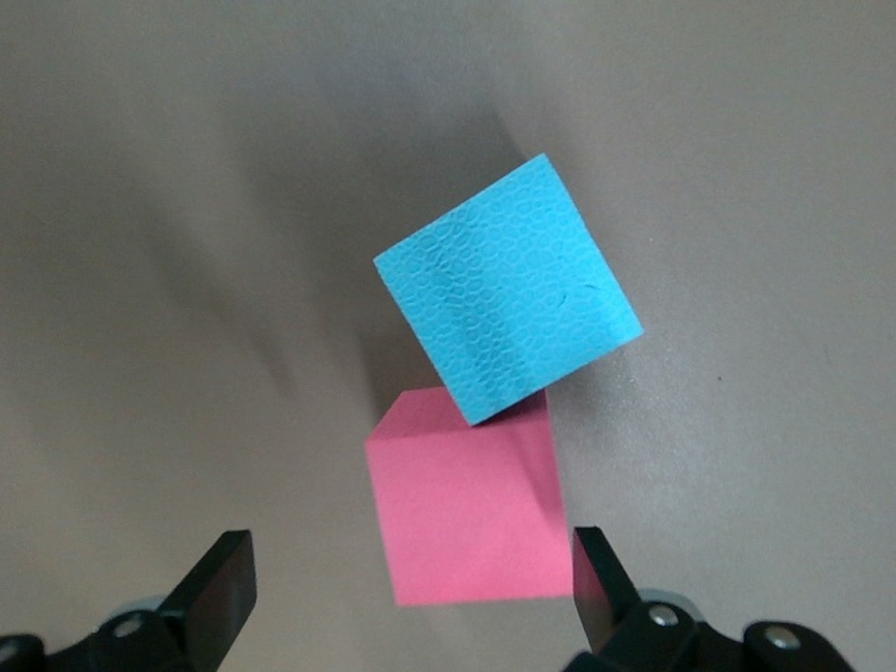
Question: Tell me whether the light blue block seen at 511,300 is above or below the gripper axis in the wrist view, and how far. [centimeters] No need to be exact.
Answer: Should be 7 cm up.

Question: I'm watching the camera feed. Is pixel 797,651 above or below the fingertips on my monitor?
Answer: In the image, pixel 797,651 is below the fingertips.

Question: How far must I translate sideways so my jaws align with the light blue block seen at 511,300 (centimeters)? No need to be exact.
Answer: Something like 3 cm right.

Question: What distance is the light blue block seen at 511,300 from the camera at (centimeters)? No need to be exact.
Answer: I'd say 16 cm.

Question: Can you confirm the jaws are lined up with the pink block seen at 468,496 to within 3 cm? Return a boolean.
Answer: true

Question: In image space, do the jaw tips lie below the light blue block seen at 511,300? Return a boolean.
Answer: True.

